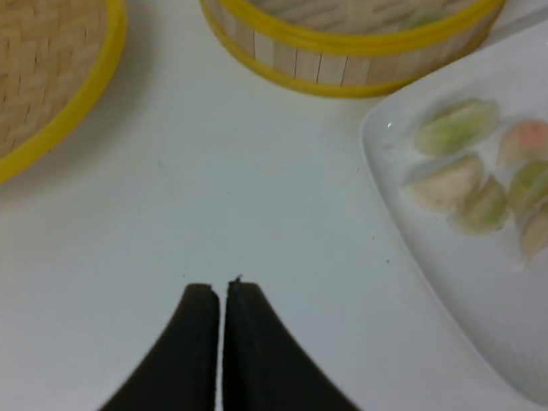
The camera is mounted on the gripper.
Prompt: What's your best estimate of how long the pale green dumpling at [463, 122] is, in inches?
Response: 2.5 in end to end.

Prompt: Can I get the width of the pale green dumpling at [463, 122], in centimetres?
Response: Somewhere near 3.3 cm.

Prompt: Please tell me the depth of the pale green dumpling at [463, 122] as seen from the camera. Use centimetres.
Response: The camera is 42.7 cm from the pale green dumpling at [463, 122].

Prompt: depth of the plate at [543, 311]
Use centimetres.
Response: The depth is 39.4 cm.

